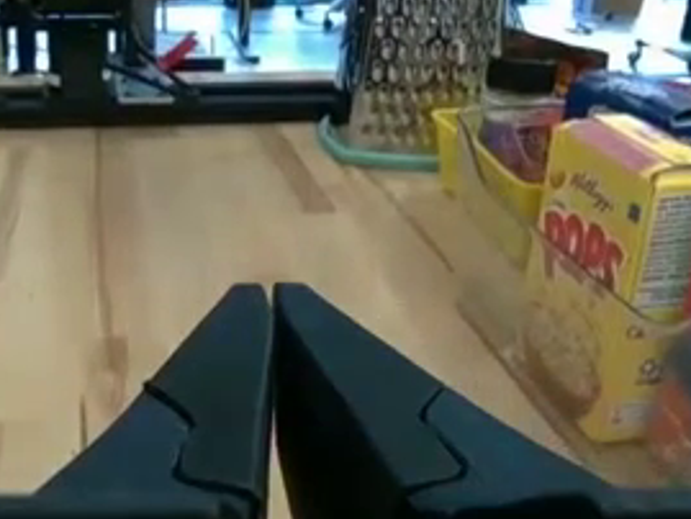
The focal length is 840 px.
1. From the camera's point of view, is point column 199, row 427 or point column 407, row 101 farther away?
A) point column 199, row 427
B) point column 407, row 101
B
2. From the camera's point of view, is point column 142, row 106 or point column 319, row 50 farther away?
A) point column 142, row 106
B) point column 319, row 50
B
3. From the camera's point of view, is point column 360, row 160 or point column 594, row 250 farther away?
A) point column 360, row 160
B) point column 594, row 250
A
4. So how far away from us is point column 332, row 122 in this picture?
A) 0.192 metres
B) 0.381 metres
C) 1.501 metres
D) 0.757 metres
D
5. Taking depth into account, what's the distance between point column 332, row 122 and point column 594, row 250?
A) 0.420 metres
B) 0.208 metres
C) 0.295 metres
A
